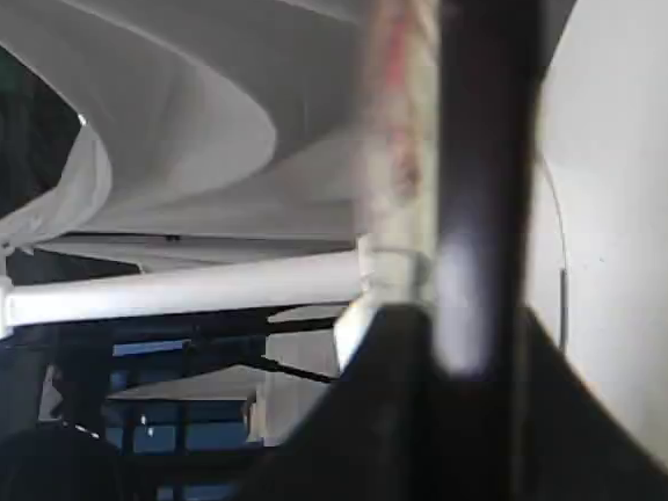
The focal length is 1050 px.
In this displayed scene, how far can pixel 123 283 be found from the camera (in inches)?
24.74

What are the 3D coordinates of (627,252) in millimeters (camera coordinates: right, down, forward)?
(128, 1, 457)

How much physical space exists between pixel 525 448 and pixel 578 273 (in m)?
0.47

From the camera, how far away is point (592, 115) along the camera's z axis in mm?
508

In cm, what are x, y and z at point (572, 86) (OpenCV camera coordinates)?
(12.6, -8.6, 54.9)

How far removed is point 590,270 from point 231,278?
21.8 cm

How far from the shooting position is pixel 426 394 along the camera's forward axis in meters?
0.10

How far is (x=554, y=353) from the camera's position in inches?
4.07

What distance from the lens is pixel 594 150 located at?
0.50 meters

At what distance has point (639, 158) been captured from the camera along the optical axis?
437 millimetres

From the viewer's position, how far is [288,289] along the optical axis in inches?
24.89

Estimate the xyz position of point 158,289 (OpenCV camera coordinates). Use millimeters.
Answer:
(-99, 21, 629)

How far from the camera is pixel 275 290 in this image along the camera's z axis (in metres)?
0.63

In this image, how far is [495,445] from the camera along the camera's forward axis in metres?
0.10
